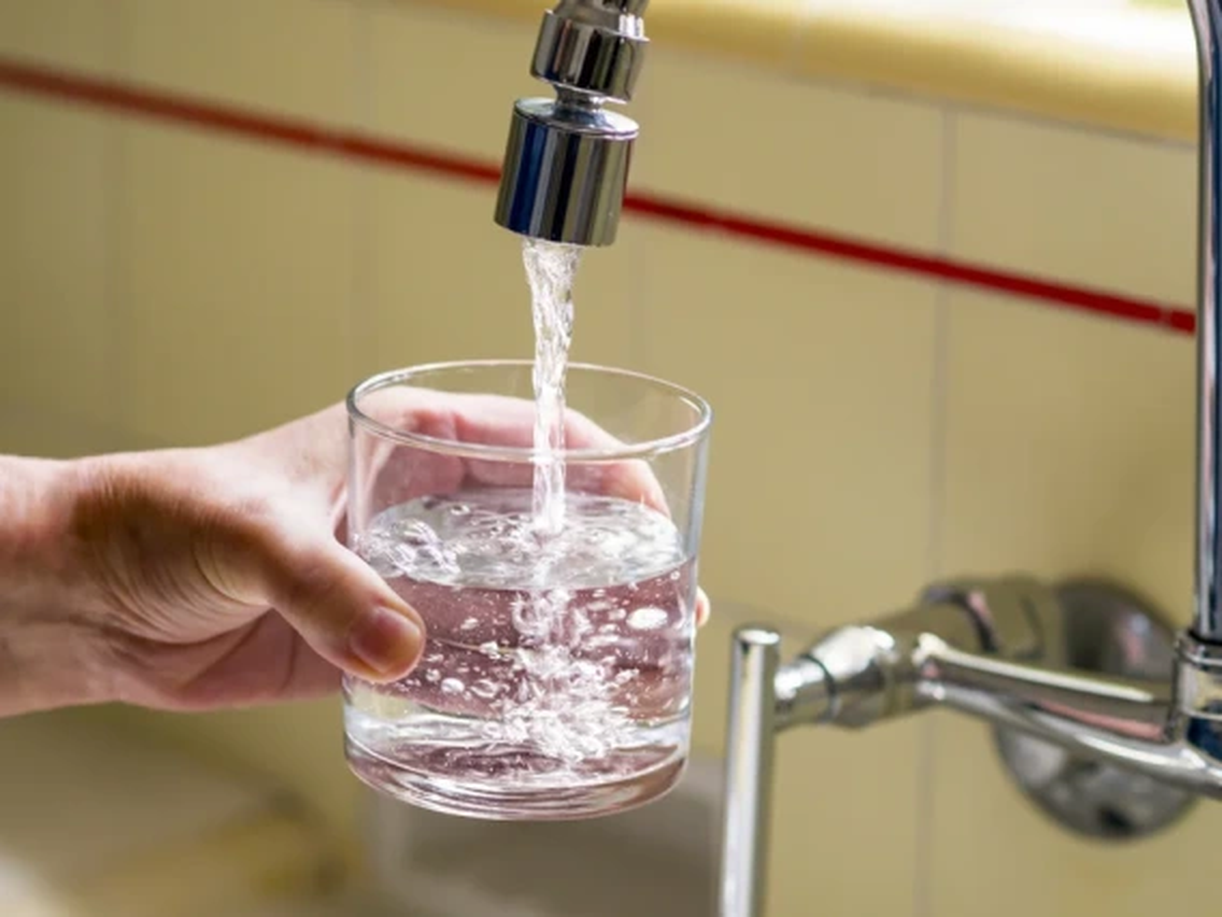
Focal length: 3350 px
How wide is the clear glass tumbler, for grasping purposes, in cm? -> Looks like 6.7 centimetres.
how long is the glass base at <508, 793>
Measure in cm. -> 7.2 centimetres or so.
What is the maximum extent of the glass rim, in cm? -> I make the glass rim about 8.3 centimetres.
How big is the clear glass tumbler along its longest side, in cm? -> around 10.2 centimetres
